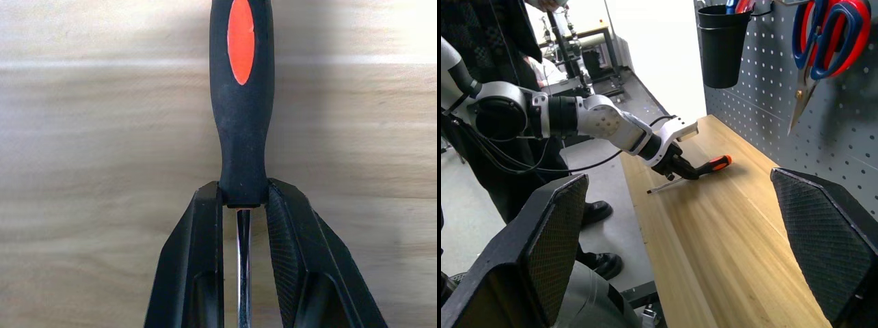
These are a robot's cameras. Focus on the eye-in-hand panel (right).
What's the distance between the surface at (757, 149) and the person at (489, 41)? 72 centimetres
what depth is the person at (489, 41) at 69 centimetres
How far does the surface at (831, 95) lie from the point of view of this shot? 33 centimetres
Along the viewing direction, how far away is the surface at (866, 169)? 32 centimetres
